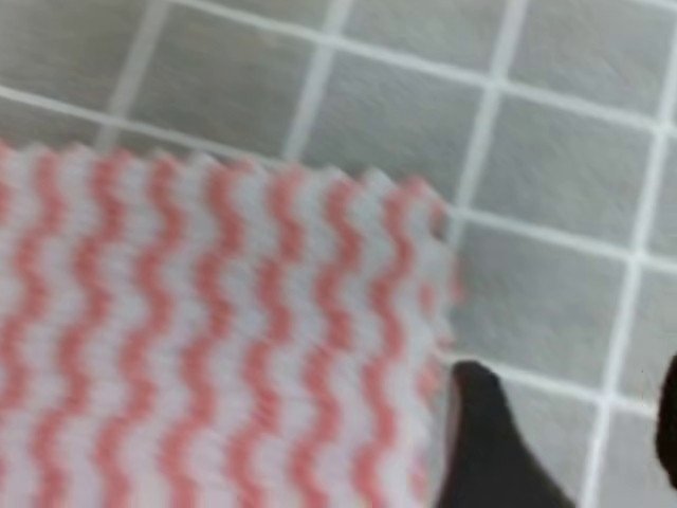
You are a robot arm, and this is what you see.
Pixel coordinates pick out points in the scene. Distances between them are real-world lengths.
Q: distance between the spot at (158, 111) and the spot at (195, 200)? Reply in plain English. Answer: Around 1.0 inches.
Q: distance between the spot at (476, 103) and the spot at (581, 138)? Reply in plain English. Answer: Around 1.2 inches.
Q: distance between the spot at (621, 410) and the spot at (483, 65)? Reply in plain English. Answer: Around 3.9 inches.
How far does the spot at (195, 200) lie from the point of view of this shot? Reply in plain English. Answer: About 6.7 inches.
